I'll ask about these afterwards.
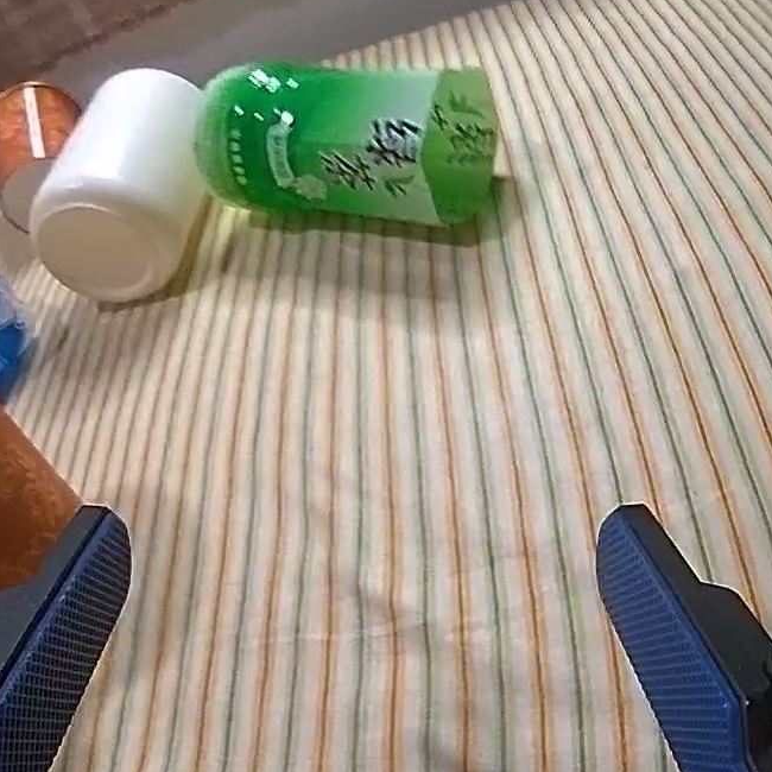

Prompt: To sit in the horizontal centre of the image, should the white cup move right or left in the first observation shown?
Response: right

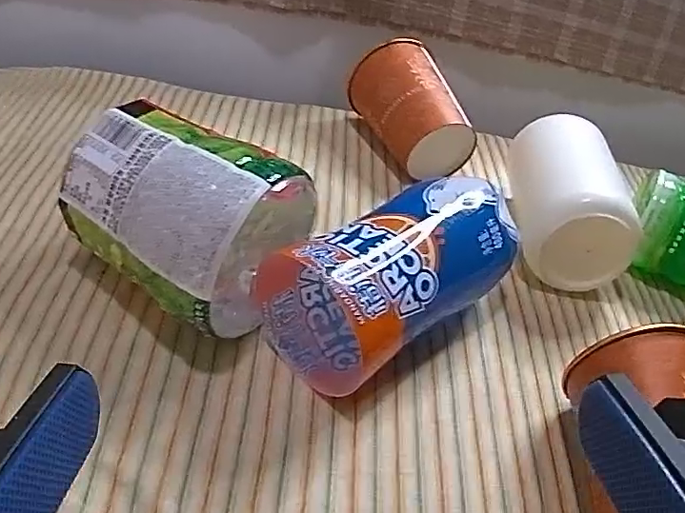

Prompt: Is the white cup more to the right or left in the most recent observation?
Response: right

